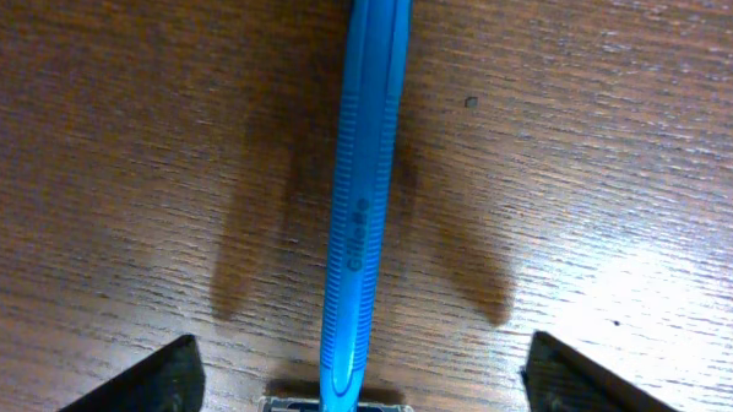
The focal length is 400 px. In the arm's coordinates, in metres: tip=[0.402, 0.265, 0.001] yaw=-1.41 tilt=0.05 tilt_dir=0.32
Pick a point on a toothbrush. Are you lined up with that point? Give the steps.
Toothbrush: pixel (379, 33)
Where the gripper would land: (363, 355)
Error right in the image ~ 0.002 m
Error up in the image ~ 0.071 m
Image right, in the arm's axes = (cos(yaw), sin(yaw)) = (cos(-1.41), sin(-1.41)) = (0.160, -0.987)
Image up, in the arm's axes = (-sin(yaw), cos(yaw)) = (0.987, 0.160)
Move = error right * image right + error up * image up = 0.002 * (0.160, -0.987) + 0.071 * (0.987, 0.160) = (0.070, 0.009) m
Target = tip + move = (0.402, 0.265) + (0.070, 0.009) = (0.472, 0.274) m
Length of the move = sqrt(0.070**2 + 0.009**2) = 0.071 m
Lined up (within 0.02 m)? 0.071 >= 0.02, so no
